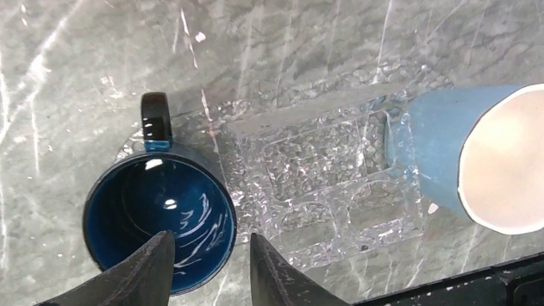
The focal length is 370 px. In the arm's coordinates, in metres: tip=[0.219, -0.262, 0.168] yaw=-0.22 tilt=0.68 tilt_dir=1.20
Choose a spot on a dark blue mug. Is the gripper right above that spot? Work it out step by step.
Dark blue mug: pixel (159, 192)
Where the gripper would land: (196, 179)
Gap right in the image ≈ -0.029 m
Gap up in the image ≈ -0.012 m
Image right, in the arm's axes = (cos(yaw), sin(yaw)) = (cos(-0.22), sin(-0.22)) = (0.976, -0.218)
Image up, in the arm's axes = (-sin(yaw), cos(yaw)) = (0.218, 0.976)
Move = gap right × image right + gap up × image up = -0.029 × (0.976, -0.218) + (-0.012) × (0.218, 0.976) = (-0.031, -0.005) m
New position = tip + move = (0.219, -0.262) + (-0.031, -0.005) = (0.188, -0.267) m
Length of the move = √((-0.031)² + (-0.005)²) = 0.031 m
Lined up (within 0.02 m)? 0.031 ≥ 0.02, so no
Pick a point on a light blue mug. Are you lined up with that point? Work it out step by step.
Light blue mug: pixel (495, 142)
Where the gripper would land: (196, 179)
Gap right in the image ≈ 0.204 m
Gap up in the image ≈ 0.033 m
Image right, in the arm's axes = (cos(yaw), sin(yaw)) = (cos(-0.22), sin(-0.22)) = (0.976, -0.218)
Image up, in the arm's axes = (-sin(yaw), cos(yaw)) = (0.218, 0.976)
Move = gap right × image right + gap up × image up = 0.204 × (0.976, -0.218) + 0.033 × (0.218, 0.976) = (0.206, -0.012) m
New position = tip + move = (0.219, -0.262) + (0.206, -0.012) = (0.425, -0.274) m
Length of the move = √(0.206² + (-0.012)²) = 0.206 m
Lined up (within 0.02 m)? 0.206 ≥ 0.02, so no
